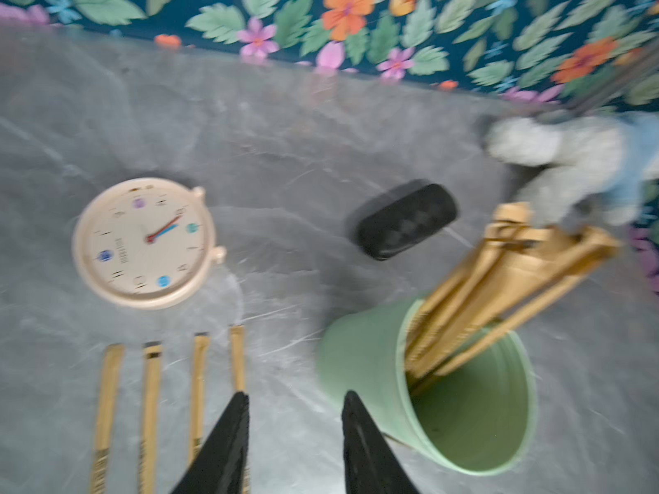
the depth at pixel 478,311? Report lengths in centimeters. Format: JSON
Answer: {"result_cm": 18}
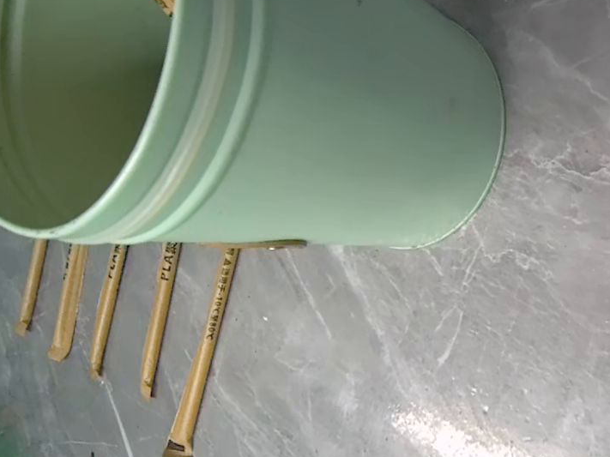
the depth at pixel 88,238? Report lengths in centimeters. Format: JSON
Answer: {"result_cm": 16}
